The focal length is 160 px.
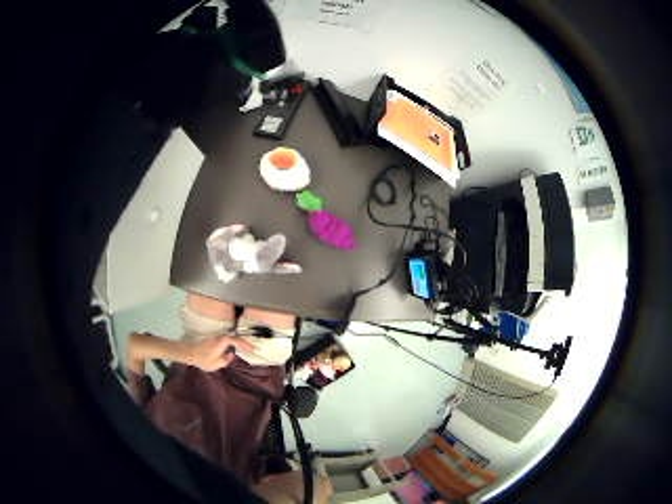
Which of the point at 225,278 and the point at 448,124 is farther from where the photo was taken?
the point at 448,124

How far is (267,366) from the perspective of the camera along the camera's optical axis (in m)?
0.41

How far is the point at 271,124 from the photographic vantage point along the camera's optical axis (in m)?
0.36

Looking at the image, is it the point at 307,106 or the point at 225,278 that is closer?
the point at 225,278

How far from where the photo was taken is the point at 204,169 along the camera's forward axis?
32.1cm

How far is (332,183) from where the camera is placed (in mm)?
405

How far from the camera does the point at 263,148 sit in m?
0.37

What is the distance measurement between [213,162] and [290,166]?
0.25 m

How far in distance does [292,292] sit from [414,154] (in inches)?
18.49

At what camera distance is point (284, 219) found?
0.37m

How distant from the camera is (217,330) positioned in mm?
390

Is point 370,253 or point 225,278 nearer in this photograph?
point 225,278

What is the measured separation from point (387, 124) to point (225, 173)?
1.483 feet

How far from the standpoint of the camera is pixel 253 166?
0.36m

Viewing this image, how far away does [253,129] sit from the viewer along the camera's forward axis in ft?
1.19

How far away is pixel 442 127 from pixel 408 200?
1.055ft

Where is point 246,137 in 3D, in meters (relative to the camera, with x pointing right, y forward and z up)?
(-0.272, 0.358, 0.304)

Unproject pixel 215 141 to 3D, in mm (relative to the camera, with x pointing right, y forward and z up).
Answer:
(-371, 330, 299)

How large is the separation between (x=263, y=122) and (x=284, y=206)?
0.916 feet

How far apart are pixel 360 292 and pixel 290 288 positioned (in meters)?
0.16

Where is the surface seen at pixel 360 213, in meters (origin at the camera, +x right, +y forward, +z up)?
(0.050, 0.412, 0.078)
